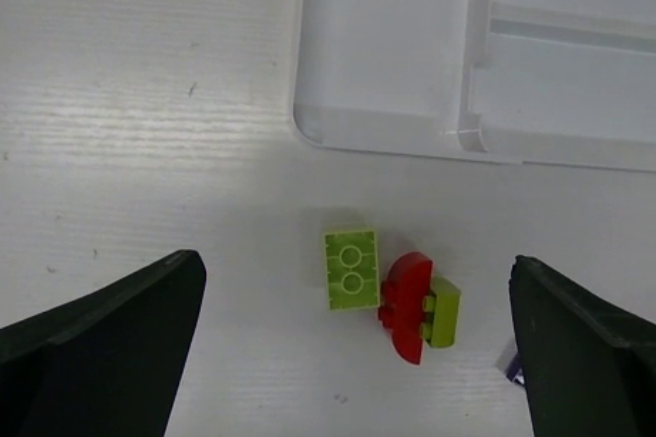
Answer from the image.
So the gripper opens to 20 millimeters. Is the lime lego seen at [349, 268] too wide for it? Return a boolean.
True
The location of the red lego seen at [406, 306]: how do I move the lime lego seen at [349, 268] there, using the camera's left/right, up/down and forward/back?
Right 33 millimeters, down 22 millimeters, back 5 millimeters.
